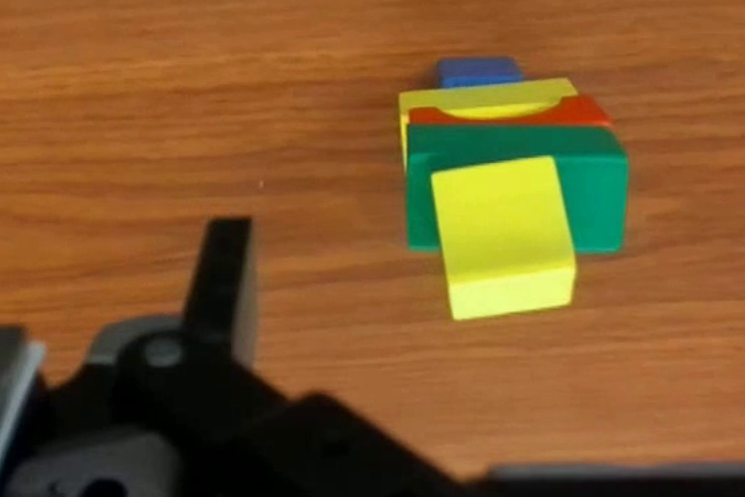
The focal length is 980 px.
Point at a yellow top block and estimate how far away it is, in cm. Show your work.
Pixel: (510, 265)
Edges: (494, 164), (517, 312)
Size in the image = sqrt((517 - 494)**2 + (312 - 164)**2) = 150 px
True size ~ 3.3 cm
Depth = focal length * true size / size in the image = 980 * 3.3 / 150 = 21.6 cm
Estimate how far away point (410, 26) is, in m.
0.366
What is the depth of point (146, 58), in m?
0.374
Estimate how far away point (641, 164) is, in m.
0.376
